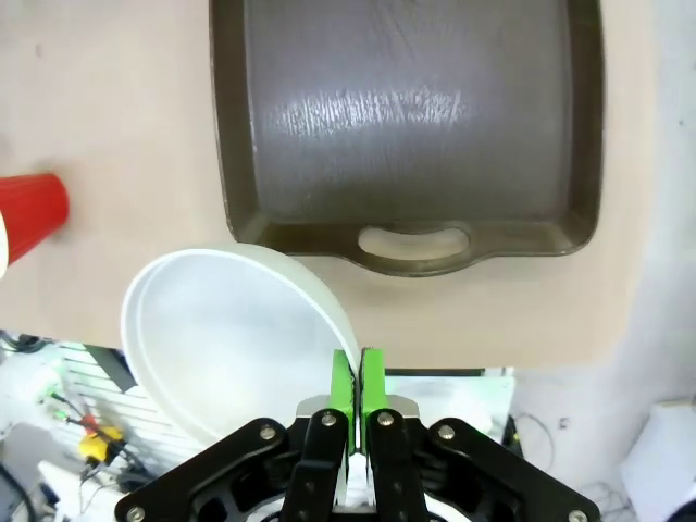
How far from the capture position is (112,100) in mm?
291

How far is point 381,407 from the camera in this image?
0.110 m

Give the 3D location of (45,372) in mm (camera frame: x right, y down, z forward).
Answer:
(-625, 209, 609)

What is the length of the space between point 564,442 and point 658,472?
54.7 centimetres

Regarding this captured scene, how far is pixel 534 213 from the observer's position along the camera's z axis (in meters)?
0.290

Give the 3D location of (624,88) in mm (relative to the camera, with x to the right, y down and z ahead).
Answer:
(216, -144, 238)

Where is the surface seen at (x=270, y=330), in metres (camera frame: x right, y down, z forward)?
(-0.038, 0.027, 0.175)

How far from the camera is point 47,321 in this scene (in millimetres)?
411

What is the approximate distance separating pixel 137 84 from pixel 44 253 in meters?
0.245

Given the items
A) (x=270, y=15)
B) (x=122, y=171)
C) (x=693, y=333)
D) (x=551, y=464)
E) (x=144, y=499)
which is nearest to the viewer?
(x=144, y=499)

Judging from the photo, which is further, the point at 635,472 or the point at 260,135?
the point at 635,472

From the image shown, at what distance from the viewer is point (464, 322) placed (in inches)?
13.23

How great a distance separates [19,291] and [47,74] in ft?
0.971

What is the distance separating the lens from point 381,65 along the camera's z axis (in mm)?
260

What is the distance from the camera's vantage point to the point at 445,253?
29.6cm

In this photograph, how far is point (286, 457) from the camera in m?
0.094

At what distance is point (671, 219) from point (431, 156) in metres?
1.367

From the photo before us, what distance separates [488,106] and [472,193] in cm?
6.8

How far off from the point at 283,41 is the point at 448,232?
19.5 centimetres

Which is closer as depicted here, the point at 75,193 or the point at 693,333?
the point at 75,193

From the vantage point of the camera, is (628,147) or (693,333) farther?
(693,333)

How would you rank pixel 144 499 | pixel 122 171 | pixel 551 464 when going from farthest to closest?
pixel 551 464 → pixel 122 171 → pixel 144 499

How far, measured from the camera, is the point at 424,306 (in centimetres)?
33.5
